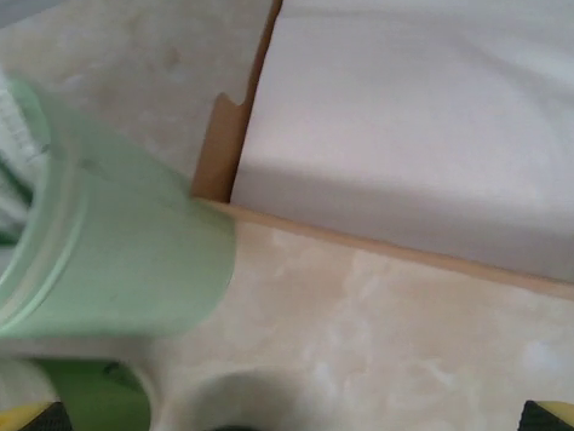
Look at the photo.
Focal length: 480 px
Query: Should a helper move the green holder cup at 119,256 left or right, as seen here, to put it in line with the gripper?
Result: right
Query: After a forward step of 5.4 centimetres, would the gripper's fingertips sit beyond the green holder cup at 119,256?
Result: No.
